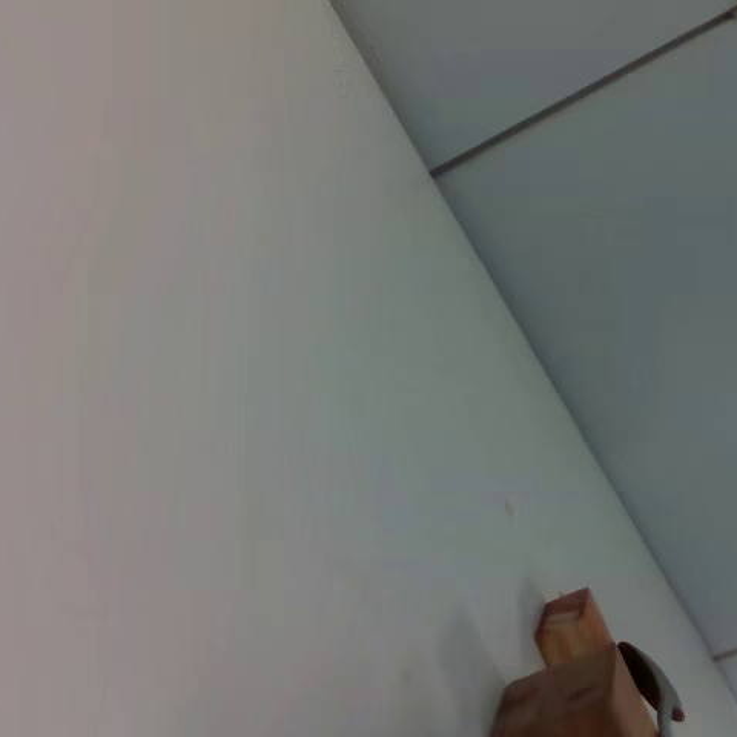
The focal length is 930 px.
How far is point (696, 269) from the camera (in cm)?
48.7
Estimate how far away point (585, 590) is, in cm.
28.7
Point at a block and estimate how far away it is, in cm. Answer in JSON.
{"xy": [584, 697], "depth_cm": 19.6}
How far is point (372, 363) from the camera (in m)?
0.24
